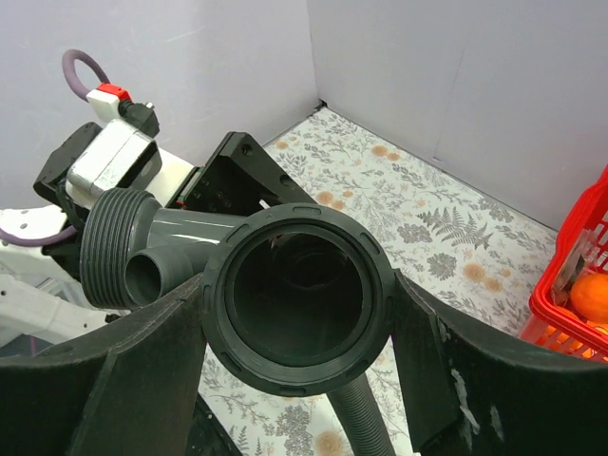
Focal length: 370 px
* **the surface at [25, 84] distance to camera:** 61 centimetres
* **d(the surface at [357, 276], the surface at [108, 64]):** 73 centimetres
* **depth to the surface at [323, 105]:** 111 centimetres
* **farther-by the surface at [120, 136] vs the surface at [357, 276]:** 4 centimetres
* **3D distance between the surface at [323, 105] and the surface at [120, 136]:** 99 centimetres
